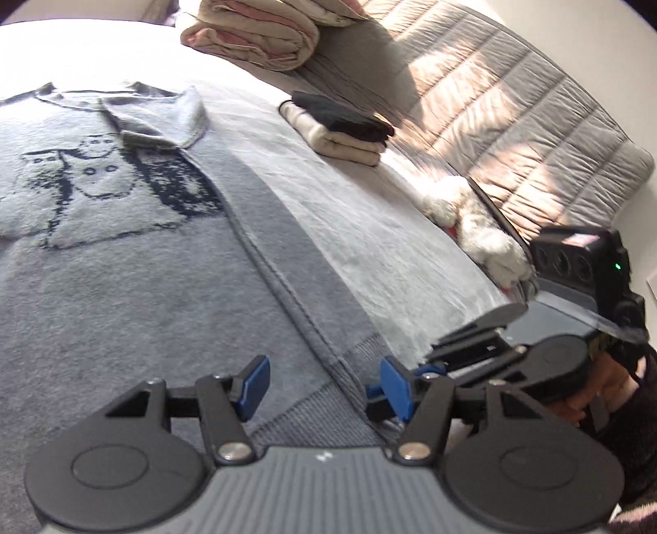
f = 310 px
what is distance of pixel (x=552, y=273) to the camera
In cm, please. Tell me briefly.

Pixel (x=552, y=273) lies at roughly 17.8 centimeters from the camera.

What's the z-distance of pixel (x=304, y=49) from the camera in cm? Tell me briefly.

The estimated depth of pixel (x=304, y=49) from the camera is 88.5 centimeters.

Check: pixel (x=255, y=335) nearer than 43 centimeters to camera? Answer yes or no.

Yes.

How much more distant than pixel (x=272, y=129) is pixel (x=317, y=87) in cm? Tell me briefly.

From the camera, pixel (x=317, y=87) is more distant than pixel (x=272, y=129) by 49.9 centimeters.

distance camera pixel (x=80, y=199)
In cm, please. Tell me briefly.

Pixel (x=80, y=199) sits 17.6 centimeters from the camera.

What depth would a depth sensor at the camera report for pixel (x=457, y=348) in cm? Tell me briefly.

From the viewpoint of this photo, pixel (x=457, y=348) is 21.1 centimeters away.

